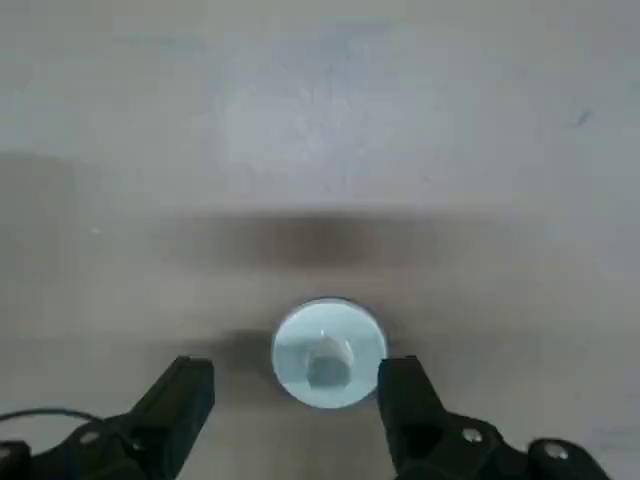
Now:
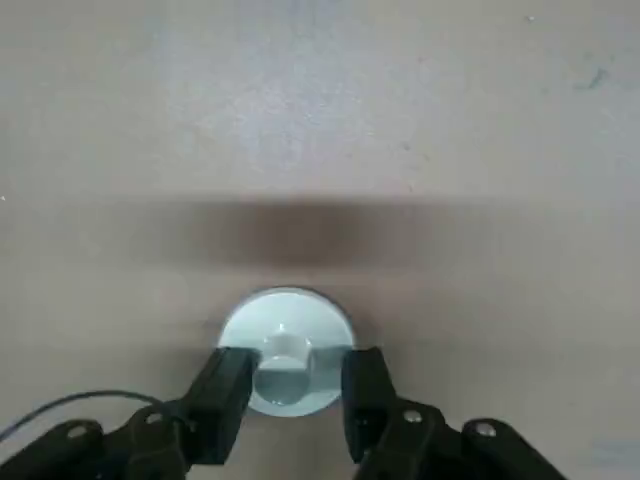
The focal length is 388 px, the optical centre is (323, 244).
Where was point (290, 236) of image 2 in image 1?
[324, 246]
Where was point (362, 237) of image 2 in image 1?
[386, 246]
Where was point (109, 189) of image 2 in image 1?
[171, 210]
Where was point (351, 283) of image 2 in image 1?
[377, 286]
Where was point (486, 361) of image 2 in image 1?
[497, 352]
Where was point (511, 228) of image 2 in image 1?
[515, 235]
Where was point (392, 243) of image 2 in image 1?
[412, 250]
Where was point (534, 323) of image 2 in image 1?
[539, 318]
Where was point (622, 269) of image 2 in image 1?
[616, 269]
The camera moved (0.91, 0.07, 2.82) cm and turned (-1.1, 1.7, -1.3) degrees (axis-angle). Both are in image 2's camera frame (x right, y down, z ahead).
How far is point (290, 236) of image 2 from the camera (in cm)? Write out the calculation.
Same point in image 1: (324, 246)
Lens distortion: small
With the camera's turn undone = (324, 246) rotated by (1.1, -1.7, 1.3) degrees = (313, 238)
Shift in x = 313 - 290 = 23 px
Pixels from centre = 313 - 323 = -10 px
Depth = (focal length * move right - pixels from centre * move ahead) / shift = (388 * 0.91 - (-10) * 2.82) / 23 = (353.08 - (-28.2)) / 23 = 381.28 / 23 = 16.6 cm
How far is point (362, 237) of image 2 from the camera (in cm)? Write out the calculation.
Same point in image 1: (386, 246)
Lens distortion: small
With the camera's turn undone = (386, 246) rotated by (1.1, -1.7, 1.3) degrees = (374, 240)
Shift in x = 374 - 362 = 12 px
Pixels from centre = 374 - 323 = 51 px
Depth = (focal length * move right - pixels from centre * move ahead) / shift = (388 * 0.91 - 51 * 2.82) / 12 = (353.08 - 143.82) / 12 = 209.26 / 12 = 17.4 cm
